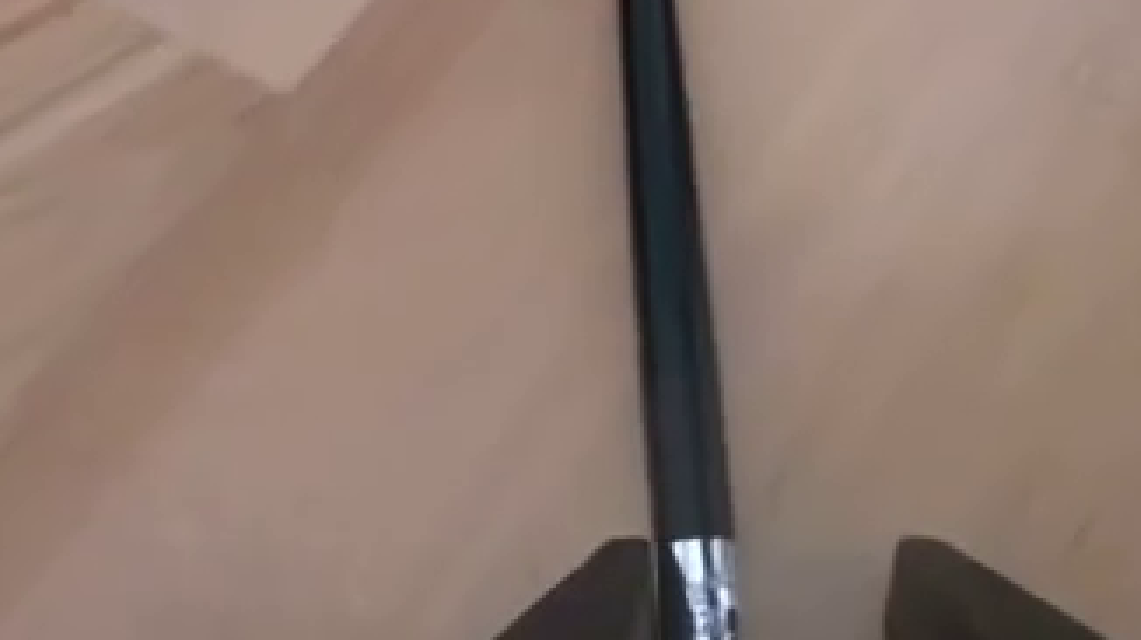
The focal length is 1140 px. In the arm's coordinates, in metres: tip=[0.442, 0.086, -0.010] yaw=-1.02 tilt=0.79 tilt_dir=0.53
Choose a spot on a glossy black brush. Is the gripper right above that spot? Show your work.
Glossy black brush: at (680, 323)
Going straight down, the gripper lands at: (783, 591)
Gap right in the image ~ -0.010 m
Gap up in the image ~ 0.027 m
Image right, in the arm's axes = (cos(yaw), sin(yaw)) = (cos(-1.02), sin(-1.02)) = (0.523, -0.852)
Image up, in the arm's axes = (-sin(yaw), cos(yaw)) = (0.852, 0.523)
Move = gap right * image right + gap up * image up = -0.010 * (0.523, -0.852) + 0.027 * (0.852, 0.523) = (0.018, 0.023) m
New position = tip + move = (0.442, 0.086) + (0.018, 0.023) = (0.460, 0.109) m
Length of the move = sqrt(0.018**2 + 0.023**2) = 0.029 m
Lined up (within 0.02 m)? 0.029 >= 0.02, so no
